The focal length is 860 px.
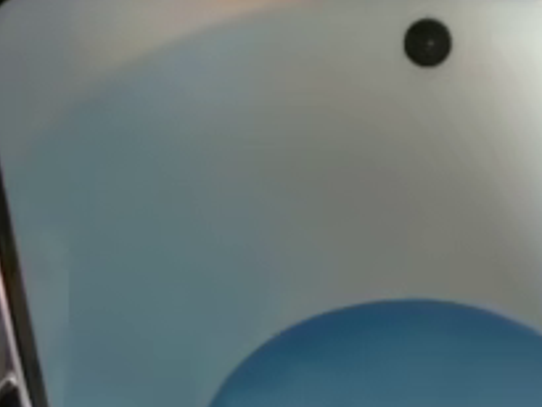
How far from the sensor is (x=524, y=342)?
68 mm

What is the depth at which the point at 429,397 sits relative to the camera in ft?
0.235

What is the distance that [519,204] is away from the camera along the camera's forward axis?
65 mm

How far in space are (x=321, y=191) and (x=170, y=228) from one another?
13 millimetres

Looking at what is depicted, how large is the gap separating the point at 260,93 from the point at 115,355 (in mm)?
27

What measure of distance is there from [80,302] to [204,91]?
0.071ft

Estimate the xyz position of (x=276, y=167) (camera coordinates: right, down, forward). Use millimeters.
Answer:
(1, -3, 68)

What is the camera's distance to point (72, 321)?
2.98 inches

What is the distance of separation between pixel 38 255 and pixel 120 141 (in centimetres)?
1.3

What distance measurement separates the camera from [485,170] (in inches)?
2.53

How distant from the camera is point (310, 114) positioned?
0.066m

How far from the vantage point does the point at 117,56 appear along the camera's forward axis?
6.7 cm

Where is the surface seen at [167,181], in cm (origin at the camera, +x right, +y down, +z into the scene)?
(-0.8, -0.2, 7.0)

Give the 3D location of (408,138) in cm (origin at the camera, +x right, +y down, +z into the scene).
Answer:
(1.1, -0.5, 6.5)

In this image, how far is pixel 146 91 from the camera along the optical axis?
0.068 meters

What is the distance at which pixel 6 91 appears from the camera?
2.77 inches
